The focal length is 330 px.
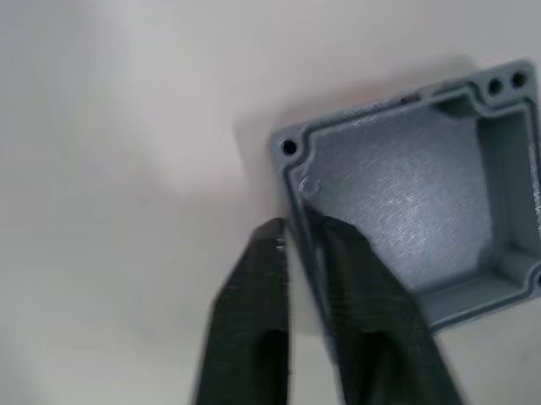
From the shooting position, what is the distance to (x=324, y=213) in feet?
0.32

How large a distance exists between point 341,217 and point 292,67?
0.04 meters

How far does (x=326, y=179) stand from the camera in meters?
0.10

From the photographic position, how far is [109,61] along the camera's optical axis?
87 millimetres

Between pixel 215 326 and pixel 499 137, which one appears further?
pixel 499 137

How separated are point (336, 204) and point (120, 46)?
7.3 centimetres

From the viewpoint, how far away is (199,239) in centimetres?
9.6

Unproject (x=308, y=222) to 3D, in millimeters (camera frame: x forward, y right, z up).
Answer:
(91, 10, -6)

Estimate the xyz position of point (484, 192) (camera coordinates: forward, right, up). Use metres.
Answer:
(0.098, 0.064, 0.003)

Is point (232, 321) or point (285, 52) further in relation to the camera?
point (285, 52)

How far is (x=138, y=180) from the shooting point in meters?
0.09

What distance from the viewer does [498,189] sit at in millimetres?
97

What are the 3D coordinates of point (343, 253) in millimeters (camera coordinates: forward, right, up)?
(73, 16, -11)

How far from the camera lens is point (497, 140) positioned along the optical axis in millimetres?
92

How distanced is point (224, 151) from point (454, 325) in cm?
8.3

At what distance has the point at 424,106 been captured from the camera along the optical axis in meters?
0.09

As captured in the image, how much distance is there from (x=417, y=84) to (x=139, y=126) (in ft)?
0.26

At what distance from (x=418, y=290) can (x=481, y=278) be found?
2.0 cm

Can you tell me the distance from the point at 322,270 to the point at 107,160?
2.60 inches

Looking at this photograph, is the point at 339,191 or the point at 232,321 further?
the point at 339,191

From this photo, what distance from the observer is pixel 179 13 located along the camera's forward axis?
86 mm
